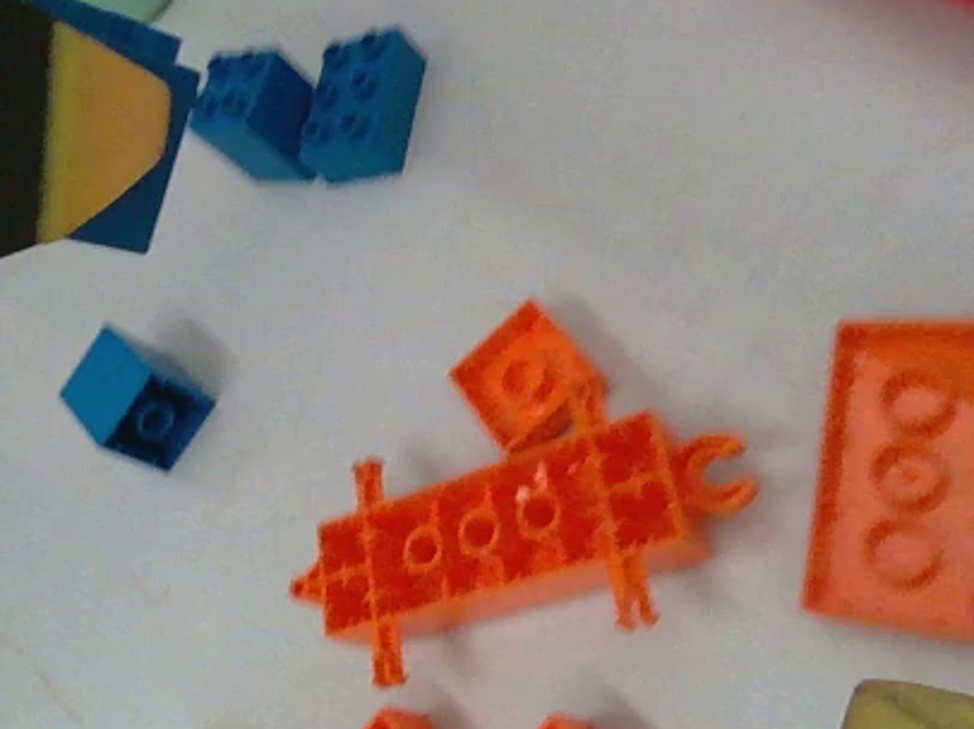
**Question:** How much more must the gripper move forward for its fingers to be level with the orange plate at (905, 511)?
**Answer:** 0.089m.

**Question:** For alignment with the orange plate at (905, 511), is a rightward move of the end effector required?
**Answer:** Yes.

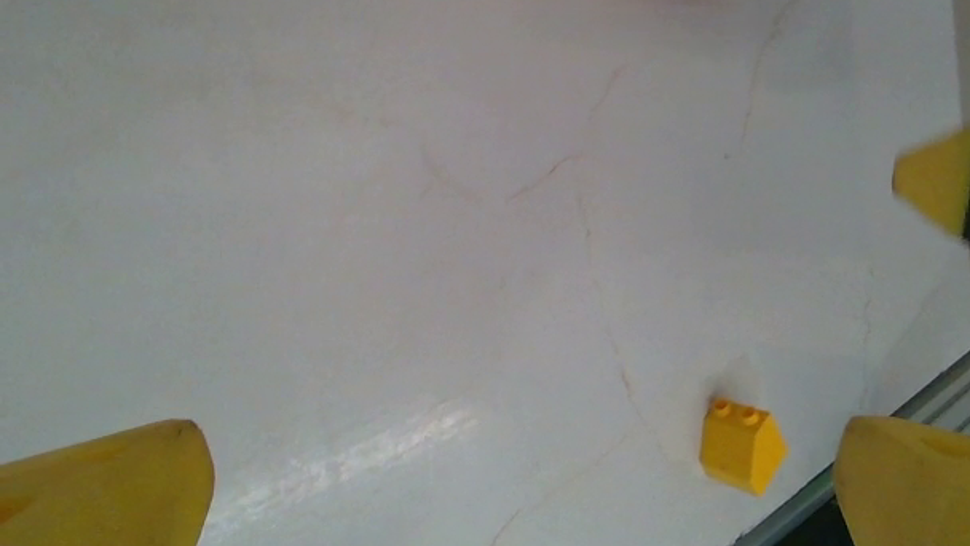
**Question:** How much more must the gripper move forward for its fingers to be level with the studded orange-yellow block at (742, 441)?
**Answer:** 0.165m.

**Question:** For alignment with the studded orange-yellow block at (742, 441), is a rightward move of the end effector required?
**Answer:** Yes.

